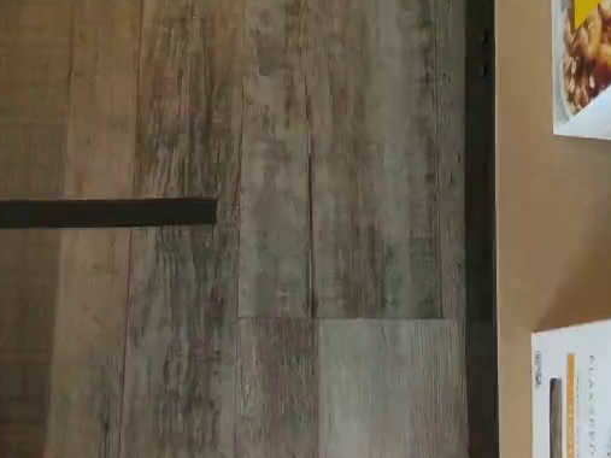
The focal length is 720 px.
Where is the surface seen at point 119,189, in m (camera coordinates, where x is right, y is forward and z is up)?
(-0.124, 0.489, 0.026)

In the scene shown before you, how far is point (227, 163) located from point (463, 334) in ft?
0.638

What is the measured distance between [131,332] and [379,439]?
174 mm

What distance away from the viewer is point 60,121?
0.499 m

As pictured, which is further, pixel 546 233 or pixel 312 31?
pixel 312 31

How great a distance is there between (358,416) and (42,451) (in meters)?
0.200

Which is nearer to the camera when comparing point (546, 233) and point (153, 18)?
point (546, 233)

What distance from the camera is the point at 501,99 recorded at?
43.0 cm

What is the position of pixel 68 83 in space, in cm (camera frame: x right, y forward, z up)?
(-16.2, 50.4, 9.9)

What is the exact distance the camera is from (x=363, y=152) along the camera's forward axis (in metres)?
0.498

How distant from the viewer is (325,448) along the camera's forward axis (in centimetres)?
45.7

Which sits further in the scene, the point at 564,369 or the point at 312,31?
the point at 312,31

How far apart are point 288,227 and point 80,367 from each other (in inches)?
6.38

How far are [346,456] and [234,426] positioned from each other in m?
0.074

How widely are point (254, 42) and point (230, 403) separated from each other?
24.6 centimetres

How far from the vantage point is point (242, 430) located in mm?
458

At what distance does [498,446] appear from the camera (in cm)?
39.8

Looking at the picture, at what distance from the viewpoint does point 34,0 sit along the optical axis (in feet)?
1.695

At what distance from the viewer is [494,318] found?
1.357 ft

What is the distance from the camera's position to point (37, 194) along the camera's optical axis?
488mm

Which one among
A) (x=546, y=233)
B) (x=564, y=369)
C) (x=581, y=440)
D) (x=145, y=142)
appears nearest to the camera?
(x=581, y=440)

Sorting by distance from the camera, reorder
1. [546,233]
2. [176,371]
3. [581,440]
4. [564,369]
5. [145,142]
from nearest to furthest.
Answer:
[581,440] < [564,369] < [546,233] < [176,371] < [145,142]

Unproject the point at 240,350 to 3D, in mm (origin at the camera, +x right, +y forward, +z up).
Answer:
(-42, 469, -79)
